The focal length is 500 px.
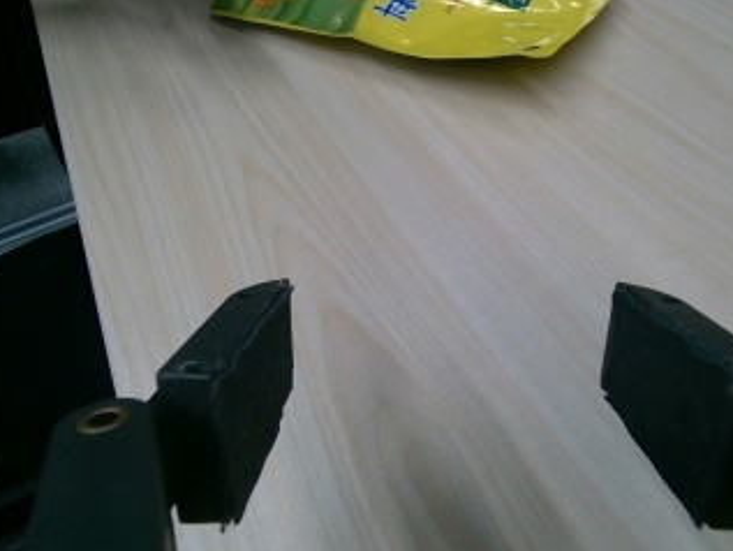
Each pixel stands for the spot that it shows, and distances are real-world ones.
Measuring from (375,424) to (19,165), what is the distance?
153.5 cm

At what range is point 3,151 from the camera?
1.391 meters

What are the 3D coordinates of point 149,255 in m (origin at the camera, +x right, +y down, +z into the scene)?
(-0.082, -0.007, 0.195)

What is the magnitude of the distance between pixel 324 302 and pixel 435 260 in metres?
0.041

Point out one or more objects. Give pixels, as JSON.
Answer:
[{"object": "pouch", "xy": [431, 17]}]

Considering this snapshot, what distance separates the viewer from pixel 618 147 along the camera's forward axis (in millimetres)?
193

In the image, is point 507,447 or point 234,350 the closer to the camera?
point 234,350

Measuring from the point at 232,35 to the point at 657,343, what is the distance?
0.277 metres

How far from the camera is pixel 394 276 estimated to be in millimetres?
173

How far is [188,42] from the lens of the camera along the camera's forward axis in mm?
284

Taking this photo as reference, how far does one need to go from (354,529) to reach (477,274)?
8.7cm

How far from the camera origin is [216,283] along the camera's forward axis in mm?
183

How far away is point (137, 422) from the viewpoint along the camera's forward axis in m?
0.066

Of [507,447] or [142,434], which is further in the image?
[507,447]

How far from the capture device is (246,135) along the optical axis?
229 mm

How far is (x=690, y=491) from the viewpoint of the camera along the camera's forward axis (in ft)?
0.235

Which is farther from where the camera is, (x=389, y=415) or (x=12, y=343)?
(x=12, y=343)

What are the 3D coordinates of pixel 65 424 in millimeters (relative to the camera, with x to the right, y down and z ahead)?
(-38, 19, 66)
